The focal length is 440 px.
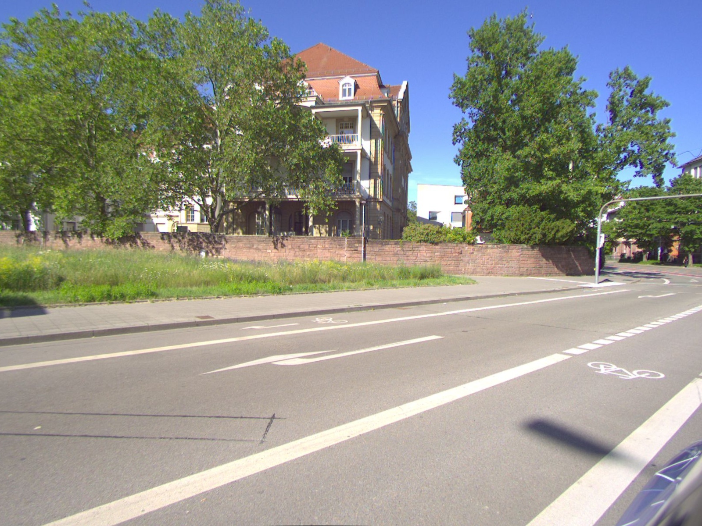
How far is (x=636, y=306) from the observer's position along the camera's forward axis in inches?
587

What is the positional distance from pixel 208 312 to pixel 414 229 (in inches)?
891

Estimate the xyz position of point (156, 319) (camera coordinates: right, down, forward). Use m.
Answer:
(-4.06, 1.14, 8.84)

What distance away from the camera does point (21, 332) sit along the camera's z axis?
7.15m

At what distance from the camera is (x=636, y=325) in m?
10.6

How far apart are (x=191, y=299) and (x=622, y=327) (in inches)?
418

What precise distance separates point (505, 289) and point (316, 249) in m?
14.2

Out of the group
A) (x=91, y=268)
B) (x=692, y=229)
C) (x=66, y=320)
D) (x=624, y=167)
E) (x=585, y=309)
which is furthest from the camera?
(x=692, y=229)

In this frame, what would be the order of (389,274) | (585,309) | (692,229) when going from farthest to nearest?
(692,229), (389,274), (585,309)

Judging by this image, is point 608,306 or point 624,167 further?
point 624,167

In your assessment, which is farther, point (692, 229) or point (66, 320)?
point (692, 229)

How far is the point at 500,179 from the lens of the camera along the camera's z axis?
35775 mm

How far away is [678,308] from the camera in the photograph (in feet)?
47.7

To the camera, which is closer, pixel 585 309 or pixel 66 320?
pixel 66 320

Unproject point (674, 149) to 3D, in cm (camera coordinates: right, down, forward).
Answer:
(2144, -727, 3057)

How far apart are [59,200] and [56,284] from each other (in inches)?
951

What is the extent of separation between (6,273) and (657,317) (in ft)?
55.7

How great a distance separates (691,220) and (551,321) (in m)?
86.7

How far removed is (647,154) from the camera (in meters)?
31.8

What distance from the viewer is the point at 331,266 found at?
20.1m

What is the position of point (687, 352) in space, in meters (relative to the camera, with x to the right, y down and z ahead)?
(5.48, 1.41, 7.56)

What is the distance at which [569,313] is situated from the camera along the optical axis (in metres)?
12.7

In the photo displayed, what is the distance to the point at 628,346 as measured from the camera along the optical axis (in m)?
7.98
